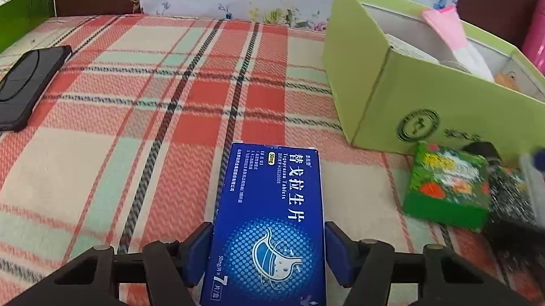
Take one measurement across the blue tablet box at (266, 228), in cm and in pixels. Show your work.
True span ~ 5.1 cm
Edges: (214, 225), (323, 233)
Span in the image = sqrt((323 - 214)**2 + (233 - 225)**2) = 109 px
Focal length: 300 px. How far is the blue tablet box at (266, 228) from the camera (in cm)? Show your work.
Distance from the camera = focal length * true span / span in the image = 300 * 5.1 / 109 = 14.0 cm
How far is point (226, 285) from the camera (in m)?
0.117
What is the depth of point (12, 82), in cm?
22.4
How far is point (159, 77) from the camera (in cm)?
26.3
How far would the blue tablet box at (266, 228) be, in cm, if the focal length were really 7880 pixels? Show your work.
Distance from the camera = focal length * true span / span in the image = 7880 * 5.1 / 109 = 368.7 cm
